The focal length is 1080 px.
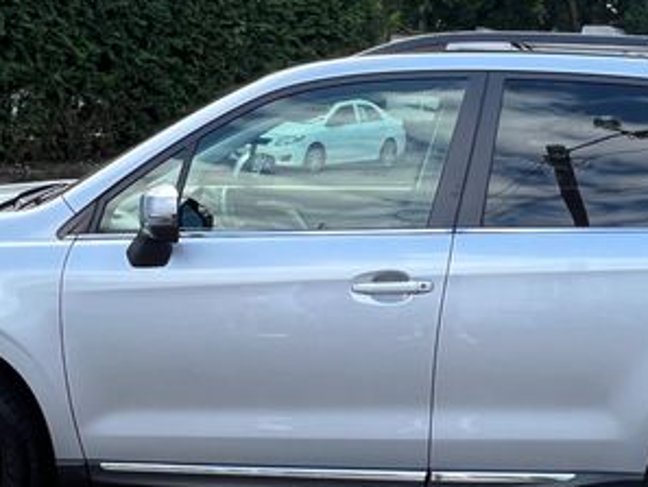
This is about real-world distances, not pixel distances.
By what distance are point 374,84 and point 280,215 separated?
56cm

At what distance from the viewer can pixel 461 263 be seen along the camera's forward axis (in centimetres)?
355

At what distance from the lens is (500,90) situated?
374 centimetres

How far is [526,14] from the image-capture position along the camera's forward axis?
23504 mm

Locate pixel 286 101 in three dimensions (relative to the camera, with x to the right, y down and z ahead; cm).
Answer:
(-13, -49, 380)

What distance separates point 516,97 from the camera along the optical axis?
3740 mm

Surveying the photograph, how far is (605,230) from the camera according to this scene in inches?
141

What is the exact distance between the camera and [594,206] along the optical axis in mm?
3642

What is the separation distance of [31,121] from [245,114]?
14.7m

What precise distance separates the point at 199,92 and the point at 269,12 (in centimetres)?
217

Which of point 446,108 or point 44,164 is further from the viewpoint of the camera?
point 44,164

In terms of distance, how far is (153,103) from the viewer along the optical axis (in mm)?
19148

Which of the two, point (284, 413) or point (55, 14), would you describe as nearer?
point (284, 413)

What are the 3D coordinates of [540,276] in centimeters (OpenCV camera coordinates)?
(71, 11, 352)

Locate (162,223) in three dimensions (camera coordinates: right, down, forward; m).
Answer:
(-0.52, -0.06, 3.52)

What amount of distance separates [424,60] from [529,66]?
0.36 m

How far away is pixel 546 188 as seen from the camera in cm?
367

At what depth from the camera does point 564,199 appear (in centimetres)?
366

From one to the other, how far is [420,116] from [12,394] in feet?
5.57

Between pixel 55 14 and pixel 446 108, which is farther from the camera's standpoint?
pixel 55 14

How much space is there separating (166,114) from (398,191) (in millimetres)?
16014
